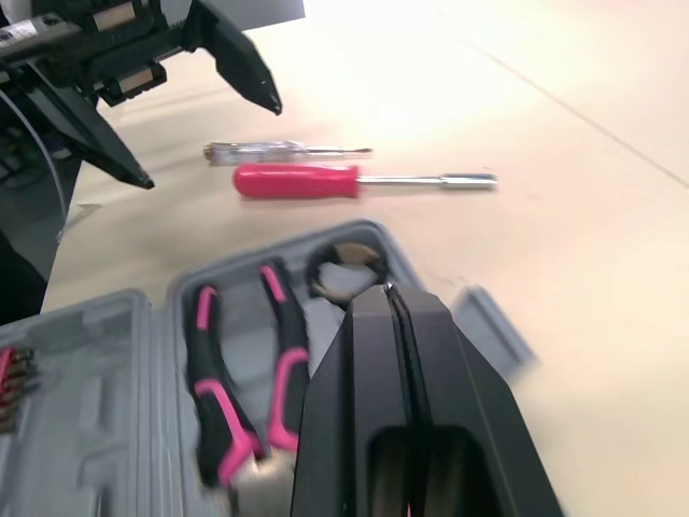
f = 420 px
Depth estimate for the spot at (80, 133), please. Tell me briefly. Answer: The camera is 19.4 centimetres from the spot at (80, 133).
depth of the spot at (613, 153)
Tell me briefly. Answer: I'd say 31.1 centimetres.
Judge whether the spot at (267, 270) lies more than 40 centimetres away from the camera. Answer: no
What's the depth to the spot at (264, 473)? Tell me briefly. Answer: Close to 16.1 centimetres.
Tell which is farther away: the spot at (303, 373) or the spot at (670, 165). Tell me briefly. Answer: Probably the spot at (670, 165).
